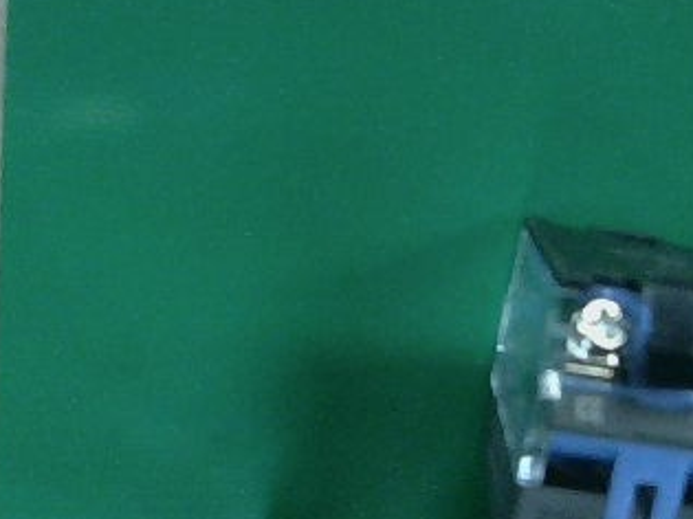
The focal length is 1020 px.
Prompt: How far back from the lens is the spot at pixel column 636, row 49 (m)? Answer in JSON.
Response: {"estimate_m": 0.130}

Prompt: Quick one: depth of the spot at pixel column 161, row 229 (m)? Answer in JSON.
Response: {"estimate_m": 0.136}

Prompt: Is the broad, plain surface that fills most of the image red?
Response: No, it is green.

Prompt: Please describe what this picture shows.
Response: The picture shows a plain green surface with part of a blue and black object, which has a transparent side and white markings, at the lower right.

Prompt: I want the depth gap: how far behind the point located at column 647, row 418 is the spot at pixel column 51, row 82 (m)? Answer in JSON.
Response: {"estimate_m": 0.020}

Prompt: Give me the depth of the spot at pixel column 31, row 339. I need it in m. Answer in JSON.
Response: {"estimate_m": 0.140}

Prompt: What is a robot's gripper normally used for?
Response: Grasping and holding objects.

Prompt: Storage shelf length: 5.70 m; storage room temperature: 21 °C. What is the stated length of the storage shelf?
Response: The stated length of the storage shelf is 5.70 m.

